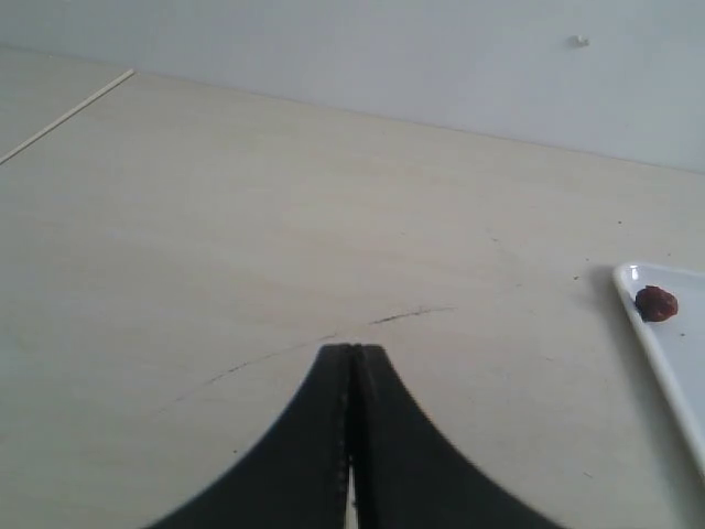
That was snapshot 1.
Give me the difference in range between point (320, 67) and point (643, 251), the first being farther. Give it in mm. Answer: Something like 155 millimeters.
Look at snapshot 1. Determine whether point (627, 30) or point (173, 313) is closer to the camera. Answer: Point (173, 313) is closer to the camera.
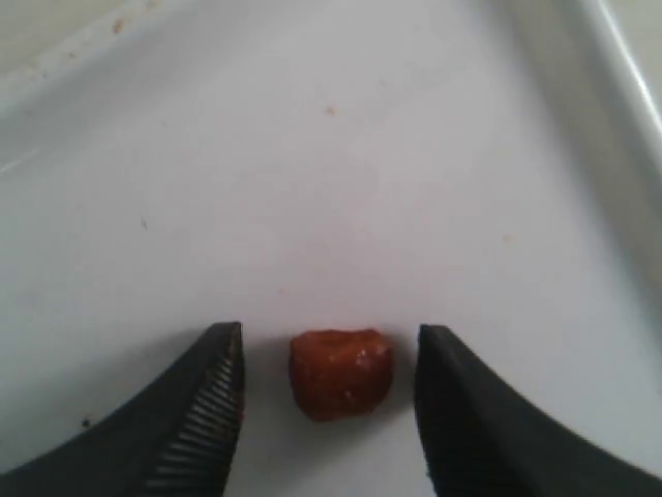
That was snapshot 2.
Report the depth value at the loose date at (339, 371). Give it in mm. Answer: 111 millimeters or so.
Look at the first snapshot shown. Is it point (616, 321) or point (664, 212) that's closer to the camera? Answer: Point (616, 321) is closer to the camera.
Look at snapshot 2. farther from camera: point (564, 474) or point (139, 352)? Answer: Point (139, 352) is further away.
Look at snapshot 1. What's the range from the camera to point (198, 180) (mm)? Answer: Around 505 millimeters.
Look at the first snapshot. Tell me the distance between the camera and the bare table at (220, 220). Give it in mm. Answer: Depth: 456 millimeters.
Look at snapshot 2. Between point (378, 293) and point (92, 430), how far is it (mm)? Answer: Somewhere around 72 millimeters.
